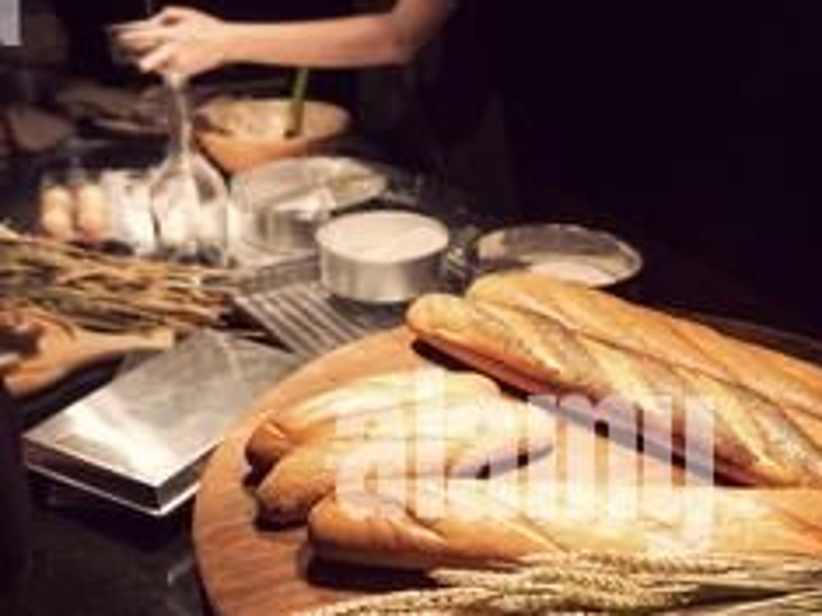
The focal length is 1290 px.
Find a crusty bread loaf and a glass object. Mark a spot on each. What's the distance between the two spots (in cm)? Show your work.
Crusty bread loaf: at (634, 526), depth ≈ 89.1 cm
Glass object: at (187, 194), depth ≈ 140.2 cm
Offset across the image ≈ 56.7 cm
Depth offset = 140.2 - 89.1 = 51.1 cm
Straight-line distance = sqrt(offset across the image^2 + depth offset^2) = sqrt(56.7^2 + 51.1^2) = 76.3 cm
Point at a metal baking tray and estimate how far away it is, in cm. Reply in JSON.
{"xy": [155, 425], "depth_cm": 111.0}
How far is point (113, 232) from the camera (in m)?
1.435
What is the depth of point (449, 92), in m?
1.981
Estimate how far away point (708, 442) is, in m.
0.985
